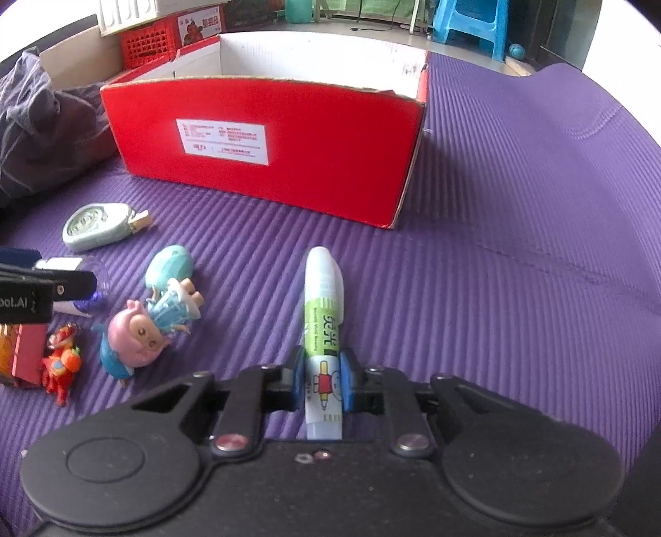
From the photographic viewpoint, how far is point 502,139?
0.363m

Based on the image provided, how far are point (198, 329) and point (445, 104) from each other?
494 millimetres

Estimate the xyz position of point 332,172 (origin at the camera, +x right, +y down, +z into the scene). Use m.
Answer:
(0.007, -0.075, 0.203)

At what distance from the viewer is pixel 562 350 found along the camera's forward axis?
177 mm

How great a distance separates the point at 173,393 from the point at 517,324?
0.216m

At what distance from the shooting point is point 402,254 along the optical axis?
0.222m

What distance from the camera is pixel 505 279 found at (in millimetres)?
212

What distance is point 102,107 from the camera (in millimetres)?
324

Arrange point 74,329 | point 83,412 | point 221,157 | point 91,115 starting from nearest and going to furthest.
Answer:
point 83,412, point 74,329, point 221,157, point 91,115

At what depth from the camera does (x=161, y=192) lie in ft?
0.841

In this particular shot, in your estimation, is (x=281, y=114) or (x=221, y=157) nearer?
(x=281, y=114)

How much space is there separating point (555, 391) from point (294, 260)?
210 millimetres

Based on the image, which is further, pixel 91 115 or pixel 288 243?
pixel 91 115

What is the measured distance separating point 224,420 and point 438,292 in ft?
0.576

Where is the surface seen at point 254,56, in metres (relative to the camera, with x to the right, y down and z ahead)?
(-0.089, -0.295, 0.318)

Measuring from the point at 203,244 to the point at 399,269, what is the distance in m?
0.146

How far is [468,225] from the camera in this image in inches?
9.67

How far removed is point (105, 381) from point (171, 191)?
18.1 cm

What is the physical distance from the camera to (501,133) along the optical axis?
0.377 m

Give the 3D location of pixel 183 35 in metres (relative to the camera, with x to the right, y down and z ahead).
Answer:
(-0.415, -0.731, 0.624)

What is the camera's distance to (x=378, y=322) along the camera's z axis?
0.190 m

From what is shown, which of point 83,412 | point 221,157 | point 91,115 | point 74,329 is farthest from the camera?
point 91,115

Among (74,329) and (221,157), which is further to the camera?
(221,157)
